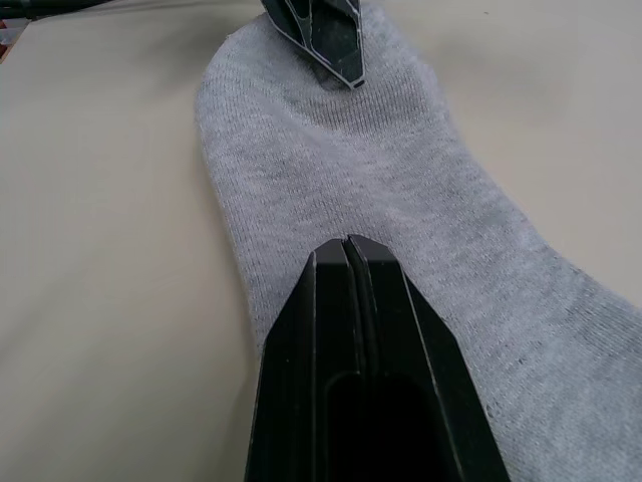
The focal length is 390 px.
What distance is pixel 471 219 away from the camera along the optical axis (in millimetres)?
100

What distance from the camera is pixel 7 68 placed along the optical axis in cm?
19.3

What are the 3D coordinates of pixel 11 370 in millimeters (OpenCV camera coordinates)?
(-78, 33, 97)

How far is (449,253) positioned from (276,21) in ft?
0.33

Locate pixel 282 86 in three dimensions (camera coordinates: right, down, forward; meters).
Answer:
(-0.013, -0.050, 0.129)

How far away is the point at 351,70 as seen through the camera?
0.427 feet

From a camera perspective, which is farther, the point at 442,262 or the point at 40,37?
the point at 40,37

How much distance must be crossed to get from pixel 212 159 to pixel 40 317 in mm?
63

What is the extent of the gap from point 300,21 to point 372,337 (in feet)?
0.37

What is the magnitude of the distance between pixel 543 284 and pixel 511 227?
0.02 m

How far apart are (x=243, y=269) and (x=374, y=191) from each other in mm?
42

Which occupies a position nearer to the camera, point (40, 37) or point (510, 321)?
point (510, 321)

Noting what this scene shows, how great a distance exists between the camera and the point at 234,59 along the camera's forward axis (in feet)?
0.40

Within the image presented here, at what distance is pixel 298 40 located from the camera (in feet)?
0.45

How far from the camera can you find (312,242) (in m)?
0.10

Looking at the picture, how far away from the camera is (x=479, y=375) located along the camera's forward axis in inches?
3.11

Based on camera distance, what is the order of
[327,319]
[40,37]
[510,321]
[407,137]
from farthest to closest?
[40,37] → [407,137] → [510,321] → [327,319]

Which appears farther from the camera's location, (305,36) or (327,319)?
(305,36)

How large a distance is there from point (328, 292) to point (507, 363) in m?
0.04

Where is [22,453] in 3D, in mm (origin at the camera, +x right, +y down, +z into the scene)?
(-67, 48, 86)

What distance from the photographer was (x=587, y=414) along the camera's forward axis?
0.250 ft

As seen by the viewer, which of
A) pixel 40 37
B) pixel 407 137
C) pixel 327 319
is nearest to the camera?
pixel 327 319

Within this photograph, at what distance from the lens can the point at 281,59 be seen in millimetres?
132
